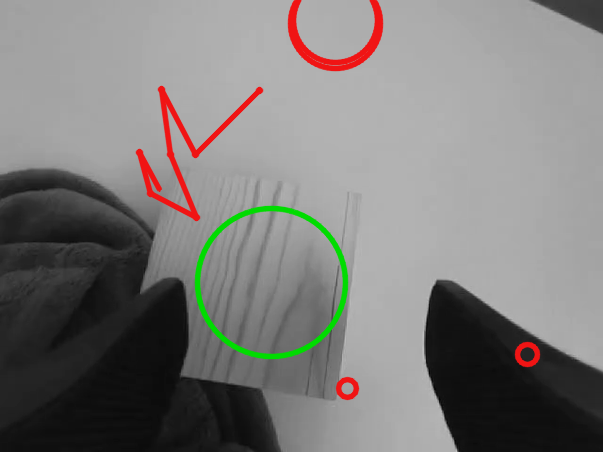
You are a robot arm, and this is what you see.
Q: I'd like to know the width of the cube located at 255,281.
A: 7.3 centimeters
